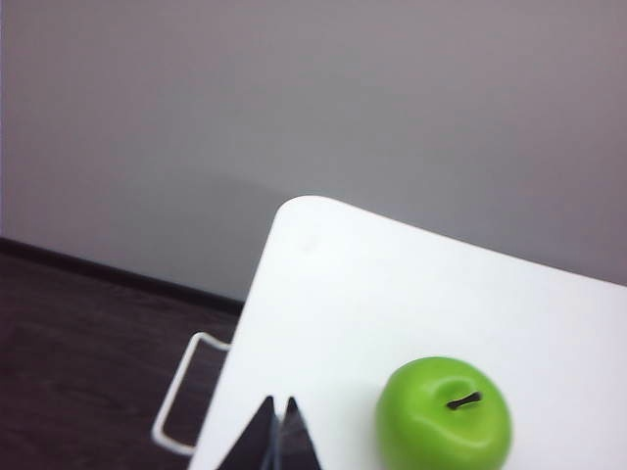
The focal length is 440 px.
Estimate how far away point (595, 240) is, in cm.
84.5
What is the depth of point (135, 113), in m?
0.828
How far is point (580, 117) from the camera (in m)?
0.702
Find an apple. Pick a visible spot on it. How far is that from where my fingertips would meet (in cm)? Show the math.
Where the fingertips would meet: pixel (278, 414), depth ≈ 9.5 cm
Apple: pixel (443, 415), depth ≈ 24.1 cm
Forward = object depth - fingertip depth = 24.1 - 9.5 = 14.6 cm
Right of the fingertips ≈ 7.5 cm
Down from the fingertips ≈ 5.9 cm
Total distance = sqrt(forward^2 + right^2 + down^2) = sqrt(14.6^2 + 7.5^2 + 5.9^2) = 17.4 cm
